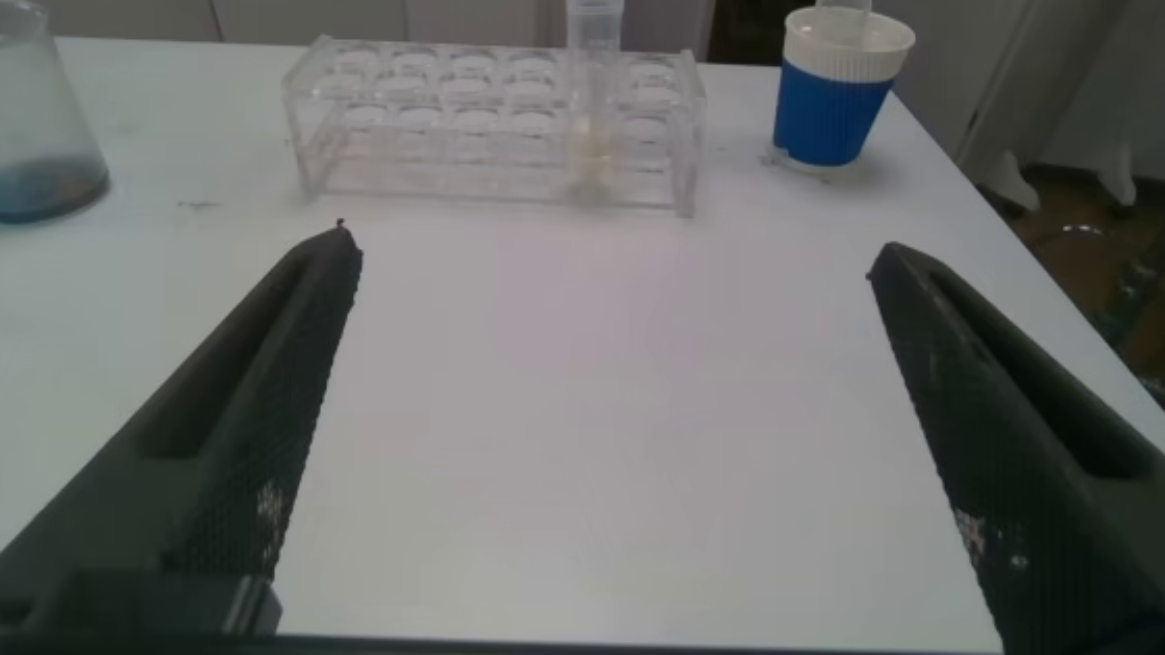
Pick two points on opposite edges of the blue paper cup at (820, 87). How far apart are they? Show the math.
True span: about 6.3 cm
Endpoints: (781, 83), (884, 96)
Apparent span = sqrt((884 - 781)^2 + (96 - 83)^2) = 104 px
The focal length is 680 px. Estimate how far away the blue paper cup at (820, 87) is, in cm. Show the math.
Depth = focal length * true span / apparent span = 680 * 6.3 / 104 = 41.2 cm
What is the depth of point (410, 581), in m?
0.237
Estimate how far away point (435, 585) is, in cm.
23.6
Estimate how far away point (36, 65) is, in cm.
35.3
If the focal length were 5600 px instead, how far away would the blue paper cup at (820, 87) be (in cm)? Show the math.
Depth = focal length * true span / apparent span = 5600 * 6.3 / 104 = 339.2 cm
